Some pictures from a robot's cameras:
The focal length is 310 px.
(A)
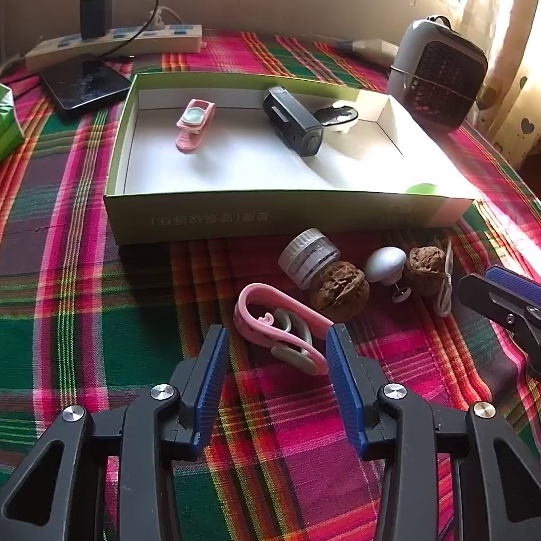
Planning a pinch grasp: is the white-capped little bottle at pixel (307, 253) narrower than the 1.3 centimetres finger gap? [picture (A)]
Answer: no
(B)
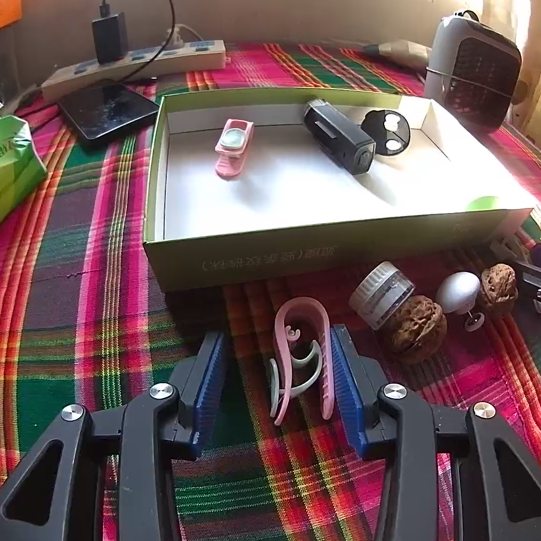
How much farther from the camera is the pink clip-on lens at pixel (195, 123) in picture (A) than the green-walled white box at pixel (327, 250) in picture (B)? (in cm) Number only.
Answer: 4.9
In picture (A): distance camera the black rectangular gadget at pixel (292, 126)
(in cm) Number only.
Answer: 21.3
